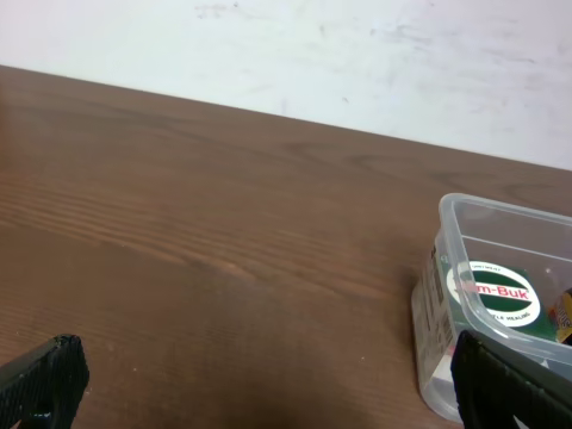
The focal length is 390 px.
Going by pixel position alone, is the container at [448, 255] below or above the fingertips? above
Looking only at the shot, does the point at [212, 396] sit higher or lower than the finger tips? lower
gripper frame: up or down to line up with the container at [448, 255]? down
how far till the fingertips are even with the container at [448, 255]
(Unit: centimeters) 13.1
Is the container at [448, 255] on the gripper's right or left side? right
